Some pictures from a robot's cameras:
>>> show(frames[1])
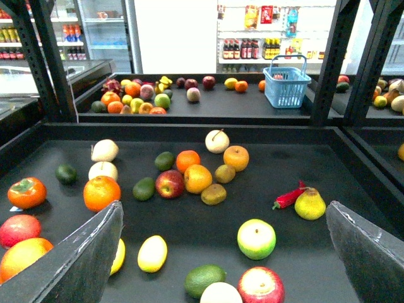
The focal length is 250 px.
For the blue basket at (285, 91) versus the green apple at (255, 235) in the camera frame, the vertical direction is up.
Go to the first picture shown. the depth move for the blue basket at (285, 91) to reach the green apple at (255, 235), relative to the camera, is closer
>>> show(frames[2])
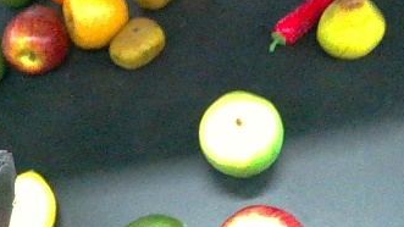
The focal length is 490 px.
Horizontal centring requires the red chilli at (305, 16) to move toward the left.
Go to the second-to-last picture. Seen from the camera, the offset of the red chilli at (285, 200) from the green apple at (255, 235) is 0.113 m to the right, 0.048 m up and 0.147 m forward.
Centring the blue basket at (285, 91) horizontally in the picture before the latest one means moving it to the left.
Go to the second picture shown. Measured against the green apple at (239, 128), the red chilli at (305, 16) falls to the right in the image.
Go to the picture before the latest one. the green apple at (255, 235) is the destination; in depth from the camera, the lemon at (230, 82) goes closer
